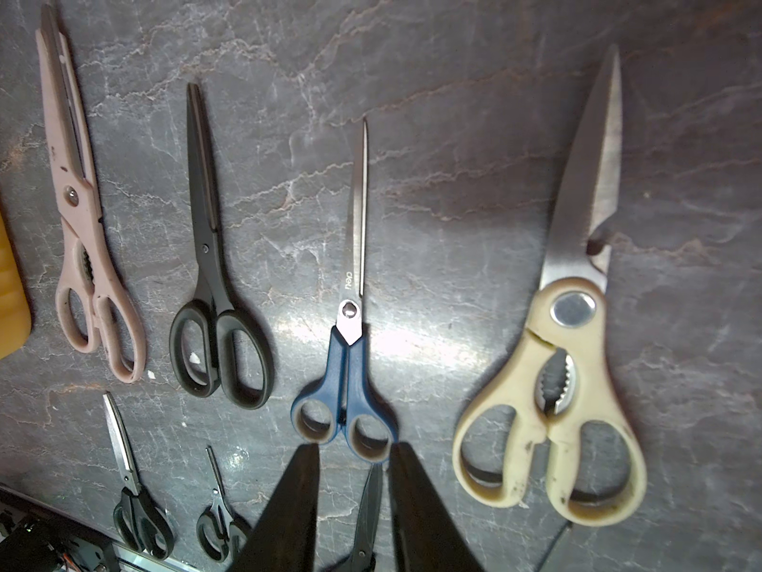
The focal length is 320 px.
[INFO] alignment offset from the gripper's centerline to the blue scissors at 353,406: Right 0.1 cm, down 5.3 cm.
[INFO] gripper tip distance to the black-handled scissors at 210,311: 13.5 cm.
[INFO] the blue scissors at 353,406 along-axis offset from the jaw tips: 7.1 cm.
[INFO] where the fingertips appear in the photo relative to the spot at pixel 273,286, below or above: Below.
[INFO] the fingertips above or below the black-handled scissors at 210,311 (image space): Below.
